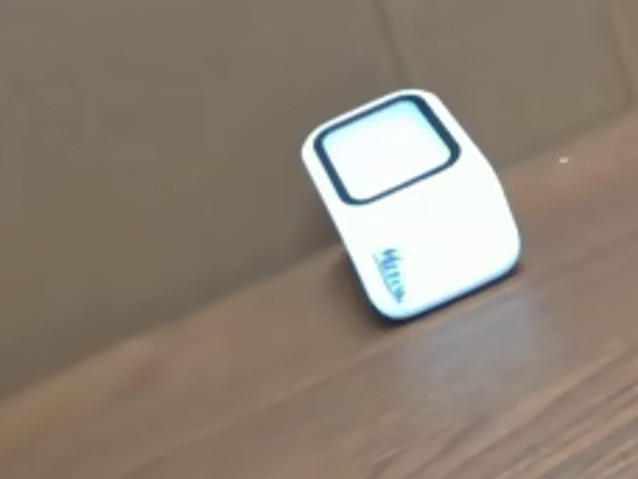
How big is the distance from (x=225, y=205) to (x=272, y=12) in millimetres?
131

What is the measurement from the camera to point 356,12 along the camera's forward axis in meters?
0.603

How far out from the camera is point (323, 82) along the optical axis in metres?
0.614

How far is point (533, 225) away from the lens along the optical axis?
1.792 ft

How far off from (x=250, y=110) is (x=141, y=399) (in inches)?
7.95

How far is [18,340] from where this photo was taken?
640mm

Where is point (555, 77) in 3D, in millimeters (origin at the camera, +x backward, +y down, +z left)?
(-638, -112, -164)

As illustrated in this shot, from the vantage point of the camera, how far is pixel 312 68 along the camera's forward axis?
0.610m

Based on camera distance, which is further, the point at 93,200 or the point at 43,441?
the point at 93,200

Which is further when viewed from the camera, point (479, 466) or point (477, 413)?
point (477, 413)

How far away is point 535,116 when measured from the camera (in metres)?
0.645

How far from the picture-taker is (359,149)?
53.6 cm

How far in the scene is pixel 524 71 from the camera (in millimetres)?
633

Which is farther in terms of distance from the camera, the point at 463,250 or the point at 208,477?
the point at 463,250

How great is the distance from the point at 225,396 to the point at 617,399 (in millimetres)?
225

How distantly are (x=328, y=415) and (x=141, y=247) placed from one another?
0.235 m

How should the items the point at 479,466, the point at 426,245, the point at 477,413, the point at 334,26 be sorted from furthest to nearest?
the point at 334,26
the point at 426,245
the point at 477,413
the point at 479,466

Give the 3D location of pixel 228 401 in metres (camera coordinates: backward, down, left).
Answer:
(-0.504, 0.091, 0.050)

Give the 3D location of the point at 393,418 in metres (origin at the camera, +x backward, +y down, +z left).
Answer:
(-0.428, 0.086, -0.036)

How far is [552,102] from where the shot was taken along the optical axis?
644 mm

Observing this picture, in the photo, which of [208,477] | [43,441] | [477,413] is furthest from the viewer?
[43,441]

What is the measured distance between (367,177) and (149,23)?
0.180 metres
